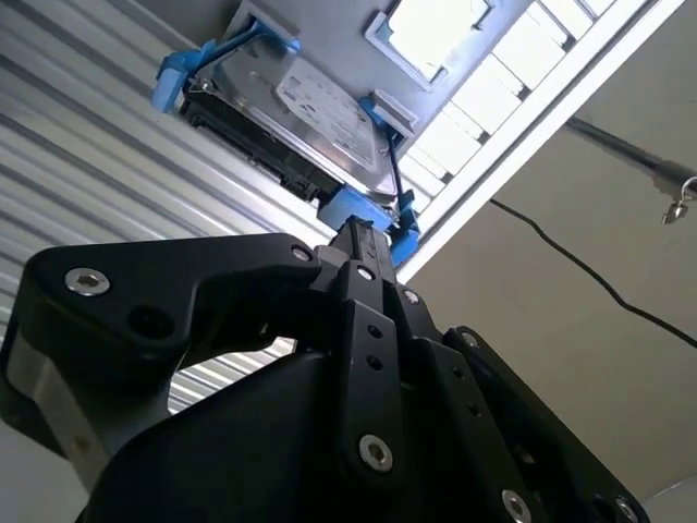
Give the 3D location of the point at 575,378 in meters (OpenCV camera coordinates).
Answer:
(0.921, 0.480, 1.723)

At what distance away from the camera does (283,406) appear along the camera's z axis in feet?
0.245

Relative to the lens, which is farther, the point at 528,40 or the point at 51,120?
the point at 51,120

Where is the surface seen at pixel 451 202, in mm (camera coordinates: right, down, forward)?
(84, -46, 347)

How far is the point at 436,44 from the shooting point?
26.9 cm

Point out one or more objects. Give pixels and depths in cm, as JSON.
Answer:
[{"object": "disk", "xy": [298, 104], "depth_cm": 19.8}]

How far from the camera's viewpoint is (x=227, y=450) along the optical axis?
0.204ft

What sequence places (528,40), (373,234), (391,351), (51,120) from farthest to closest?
(51,120)
(528,40)
(373,234)
(391,351)

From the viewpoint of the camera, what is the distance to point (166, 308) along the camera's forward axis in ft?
0.245

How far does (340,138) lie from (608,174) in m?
1.247

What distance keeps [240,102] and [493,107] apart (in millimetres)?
213

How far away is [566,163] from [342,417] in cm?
128.6

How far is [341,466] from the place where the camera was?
6.1 centimetres

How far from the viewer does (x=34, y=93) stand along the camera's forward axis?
0.982 ft

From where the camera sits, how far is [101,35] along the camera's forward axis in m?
0.280

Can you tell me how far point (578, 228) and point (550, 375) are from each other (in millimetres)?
691

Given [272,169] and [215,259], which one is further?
[272,169]

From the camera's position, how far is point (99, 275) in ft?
0.243
